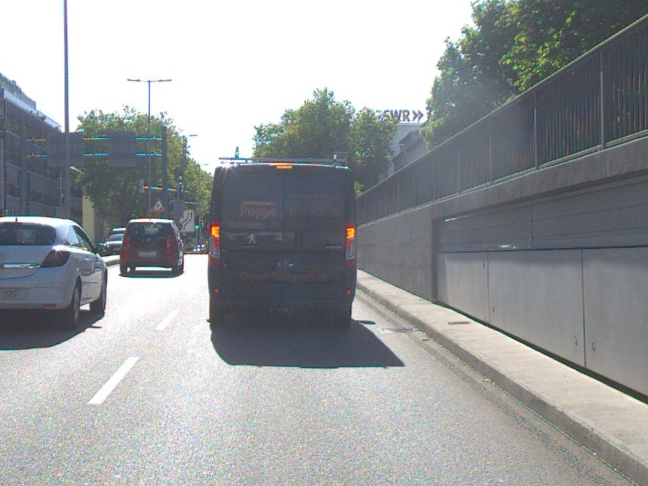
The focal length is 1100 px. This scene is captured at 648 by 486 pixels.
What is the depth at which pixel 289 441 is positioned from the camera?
7.57m

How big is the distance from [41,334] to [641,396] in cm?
812

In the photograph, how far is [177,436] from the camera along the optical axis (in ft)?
25.2

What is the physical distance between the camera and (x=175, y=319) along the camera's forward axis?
16.4 meters

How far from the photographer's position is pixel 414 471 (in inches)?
265

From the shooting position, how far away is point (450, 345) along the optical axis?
13.1 meters

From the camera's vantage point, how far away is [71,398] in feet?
30.1

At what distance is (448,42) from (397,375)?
49.6 meters

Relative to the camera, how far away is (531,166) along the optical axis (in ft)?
42.3

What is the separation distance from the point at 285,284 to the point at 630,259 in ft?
21.2

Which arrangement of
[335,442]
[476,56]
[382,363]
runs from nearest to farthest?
1. [335,442]
2. [382,363]
3. [476,56]

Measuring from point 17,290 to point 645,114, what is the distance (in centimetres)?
789

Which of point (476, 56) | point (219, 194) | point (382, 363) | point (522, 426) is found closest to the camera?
point (522, 426)

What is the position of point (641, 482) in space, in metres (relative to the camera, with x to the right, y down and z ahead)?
(1.84, 1.32, 6.51)

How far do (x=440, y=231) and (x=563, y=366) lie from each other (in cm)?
759

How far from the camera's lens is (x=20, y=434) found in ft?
25.2

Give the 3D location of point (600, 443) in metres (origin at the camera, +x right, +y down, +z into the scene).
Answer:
(1.83, 1.27, 7.42)

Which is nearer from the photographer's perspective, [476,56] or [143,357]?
[143,357]

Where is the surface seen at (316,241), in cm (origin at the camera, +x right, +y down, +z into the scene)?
(-11, -1, 1446)

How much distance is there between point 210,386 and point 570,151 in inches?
170

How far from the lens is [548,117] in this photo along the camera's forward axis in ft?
39.4

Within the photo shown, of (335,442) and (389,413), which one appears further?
(389,413)
